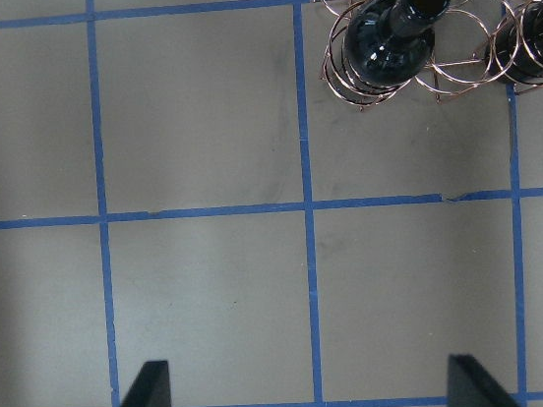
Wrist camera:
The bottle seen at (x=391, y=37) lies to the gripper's right.
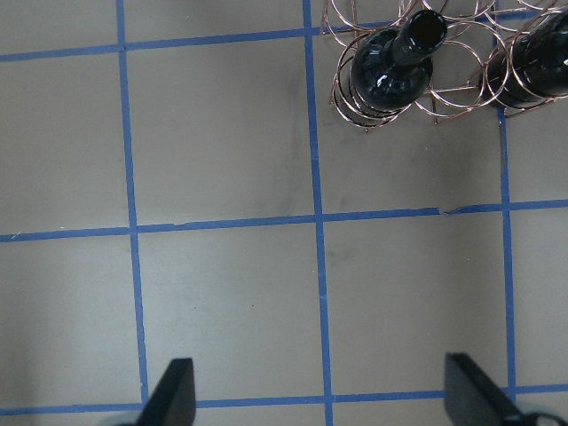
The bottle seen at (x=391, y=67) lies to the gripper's right.
